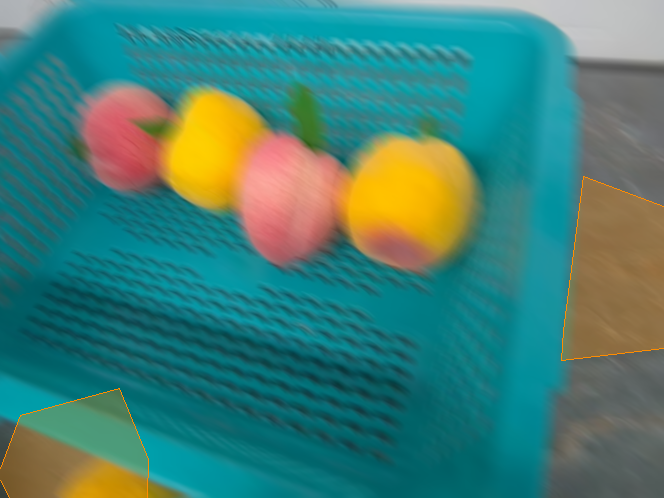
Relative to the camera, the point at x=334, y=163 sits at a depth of 0.272 m.
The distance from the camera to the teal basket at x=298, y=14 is 0.289 m.
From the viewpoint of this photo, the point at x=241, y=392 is 0.260 m away.
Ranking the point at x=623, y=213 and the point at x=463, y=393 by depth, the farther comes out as the point at x=623, y=213.
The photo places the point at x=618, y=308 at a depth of 0.270 m.
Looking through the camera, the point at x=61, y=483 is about 0.246 m away.
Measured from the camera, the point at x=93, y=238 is 0.344 m away.
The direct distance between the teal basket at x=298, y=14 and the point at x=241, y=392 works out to 0.219 m.
